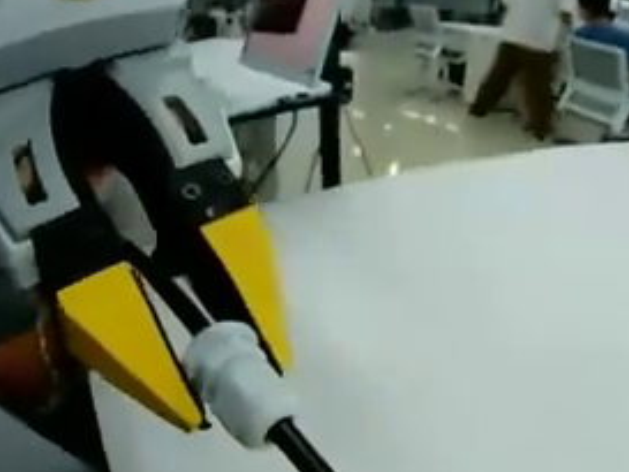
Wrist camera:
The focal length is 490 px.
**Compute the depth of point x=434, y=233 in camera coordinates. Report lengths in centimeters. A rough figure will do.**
Roughly 57 cm.

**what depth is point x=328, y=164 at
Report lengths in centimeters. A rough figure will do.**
Estimated at 83 cm.

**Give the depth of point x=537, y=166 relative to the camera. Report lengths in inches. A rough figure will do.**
About 31 in.

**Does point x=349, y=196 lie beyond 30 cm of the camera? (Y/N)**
Y

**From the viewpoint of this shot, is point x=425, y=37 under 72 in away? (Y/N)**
N

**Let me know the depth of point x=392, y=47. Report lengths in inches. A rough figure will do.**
Around 192 in.

